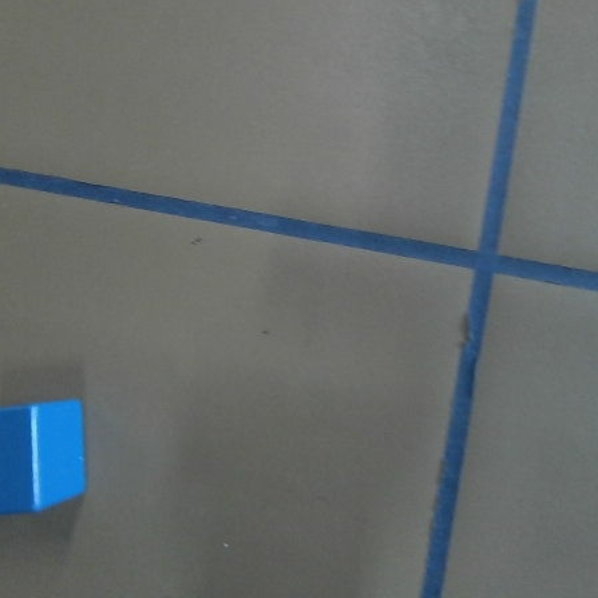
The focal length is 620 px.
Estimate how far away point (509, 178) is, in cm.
33.9
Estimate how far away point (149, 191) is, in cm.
35.8
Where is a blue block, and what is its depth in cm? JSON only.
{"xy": [12, 458], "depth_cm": 29.6}
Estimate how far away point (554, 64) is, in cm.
34.4
